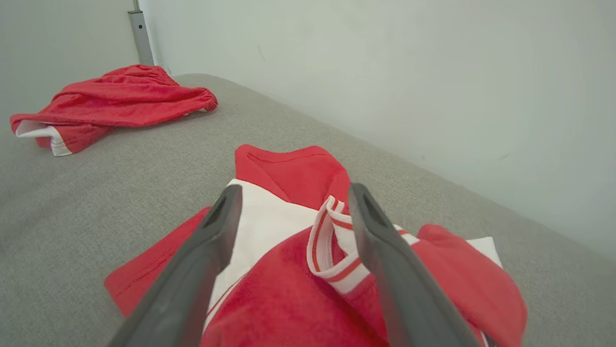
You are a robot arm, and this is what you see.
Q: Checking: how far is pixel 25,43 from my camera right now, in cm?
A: 63.8
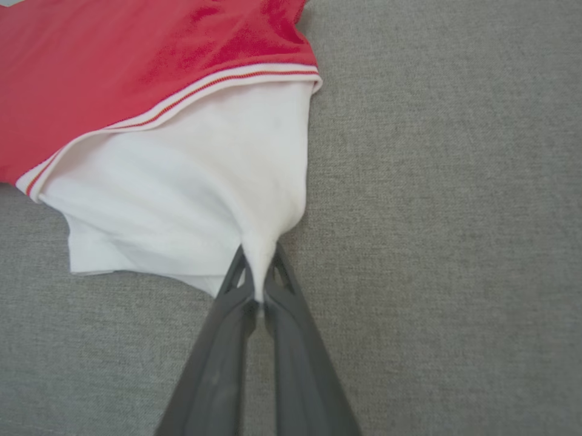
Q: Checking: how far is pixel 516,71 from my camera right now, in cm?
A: 14.4
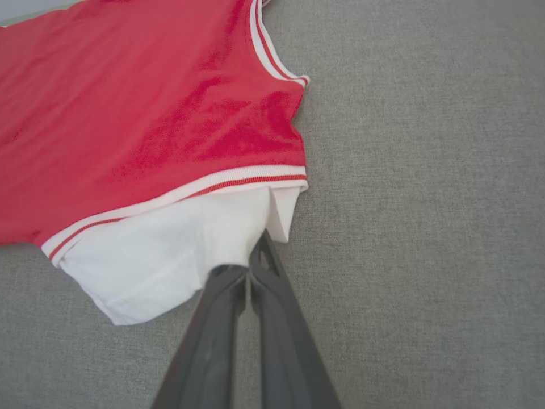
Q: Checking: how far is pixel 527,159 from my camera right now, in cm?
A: 16.1
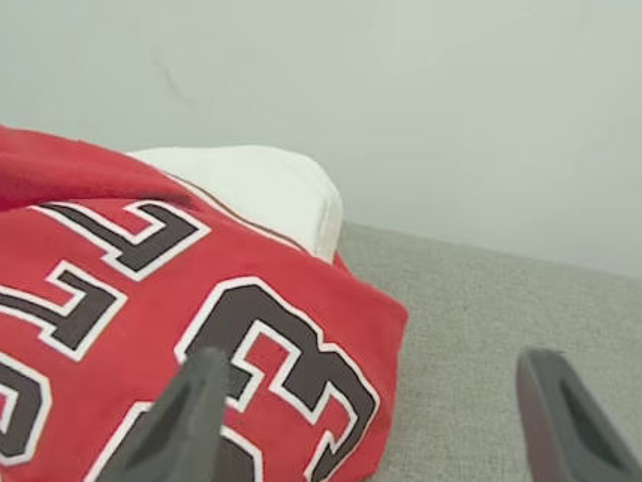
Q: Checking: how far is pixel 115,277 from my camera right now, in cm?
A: 20.6
